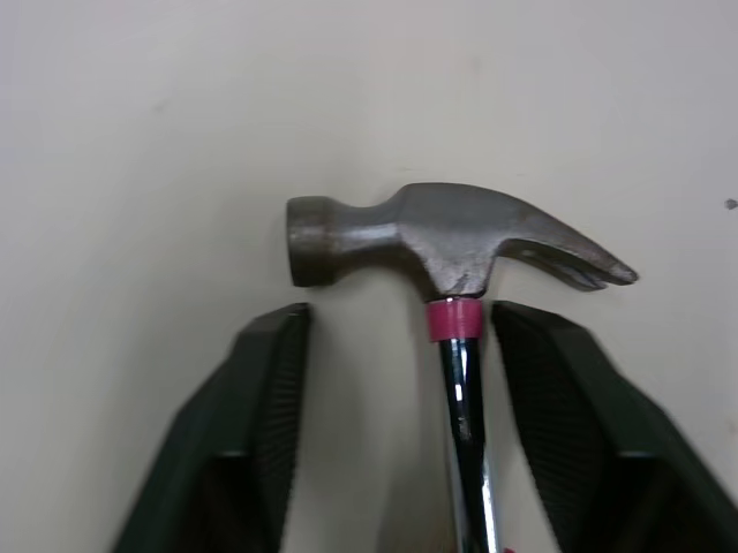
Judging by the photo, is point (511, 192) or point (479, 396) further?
point (511, 192)

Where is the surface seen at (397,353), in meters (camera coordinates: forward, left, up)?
(0.107, -0.007, -0.018)

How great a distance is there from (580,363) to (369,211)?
0.168 ft

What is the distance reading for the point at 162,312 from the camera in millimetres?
109

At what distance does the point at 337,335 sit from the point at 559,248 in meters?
0.054

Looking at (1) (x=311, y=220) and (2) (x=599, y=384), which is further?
(1) (x=311, y=220)

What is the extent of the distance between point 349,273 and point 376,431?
0.036 m

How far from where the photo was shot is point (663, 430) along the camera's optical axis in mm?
63

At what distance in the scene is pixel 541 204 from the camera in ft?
0.380

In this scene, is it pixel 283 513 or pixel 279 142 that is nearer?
pixel 283 513

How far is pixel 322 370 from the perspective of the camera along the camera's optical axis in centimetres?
10.5

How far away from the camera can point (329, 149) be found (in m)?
0.120

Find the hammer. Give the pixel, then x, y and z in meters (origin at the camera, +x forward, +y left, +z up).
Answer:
(444, 236), at (0.095, -0.016, 0.008)

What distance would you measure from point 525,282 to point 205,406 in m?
0.078

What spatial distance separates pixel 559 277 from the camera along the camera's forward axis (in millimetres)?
104

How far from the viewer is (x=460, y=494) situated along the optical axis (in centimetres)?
9.0

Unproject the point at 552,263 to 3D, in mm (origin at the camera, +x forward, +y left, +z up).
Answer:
(103, -42, 3)

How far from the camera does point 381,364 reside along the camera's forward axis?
0.347ft
